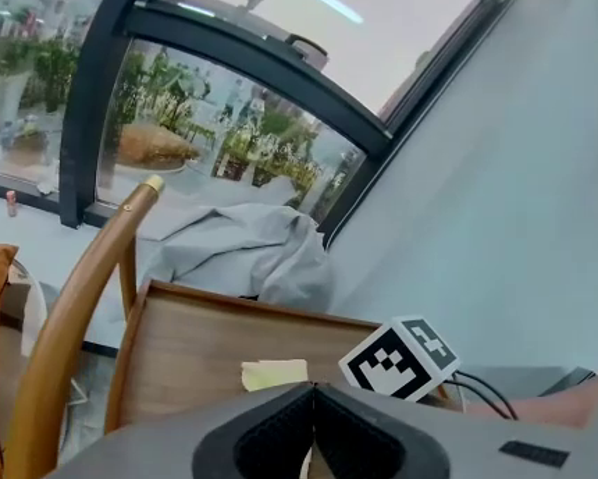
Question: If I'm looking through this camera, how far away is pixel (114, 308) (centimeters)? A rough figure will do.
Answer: roughly 43 centimeters

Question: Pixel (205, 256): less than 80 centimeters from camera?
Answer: yep

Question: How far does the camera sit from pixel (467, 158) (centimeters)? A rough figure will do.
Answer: roughly 44 centimeters

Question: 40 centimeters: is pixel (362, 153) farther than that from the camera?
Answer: yep

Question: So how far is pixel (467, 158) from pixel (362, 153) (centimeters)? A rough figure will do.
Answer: roughly 39 centimeters

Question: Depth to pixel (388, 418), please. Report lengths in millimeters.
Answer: roughly 55 millimeters

